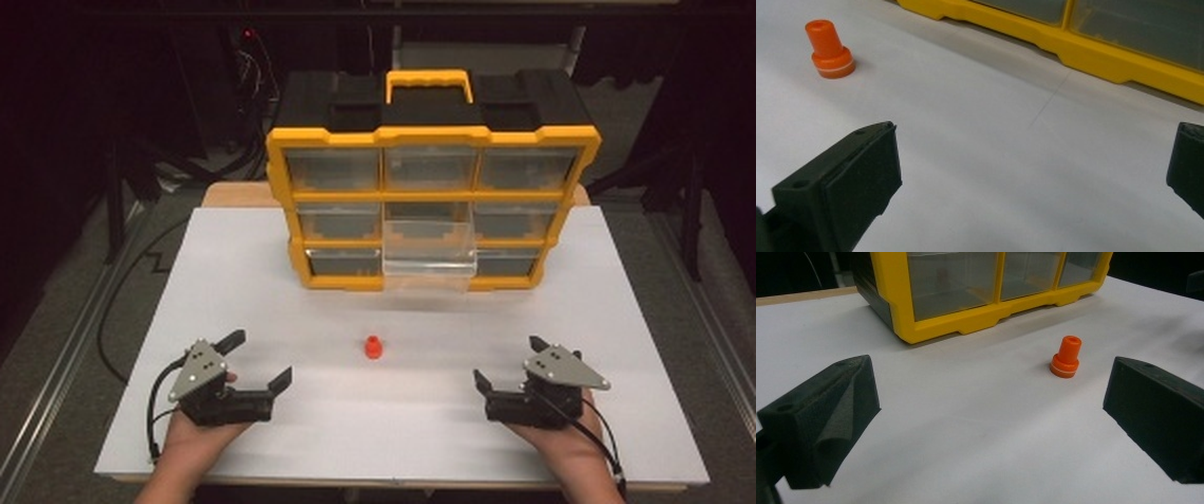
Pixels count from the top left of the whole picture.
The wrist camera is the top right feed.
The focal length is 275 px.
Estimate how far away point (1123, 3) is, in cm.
19.7
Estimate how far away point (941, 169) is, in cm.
15.6
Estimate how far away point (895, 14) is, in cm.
28.9
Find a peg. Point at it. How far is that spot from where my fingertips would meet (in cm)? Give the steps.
Where the fingertips would meet: pixel (1032, 139), depth ≈ 11.2 cm
Peg: pixel (828, 51), depth ≈ 19.5 cm
Forward = object depth − fingertip depth = 19.5 − 11.2 = 8.3 cm
Right of the fingertips ≈ -13.9 cm
Down from the fingertips ≈ -5.8 cm
Distance = √(forward² + right² + down²) = √(8.3² + (-13.9)² + (-5.8)²) = 17.2 cm
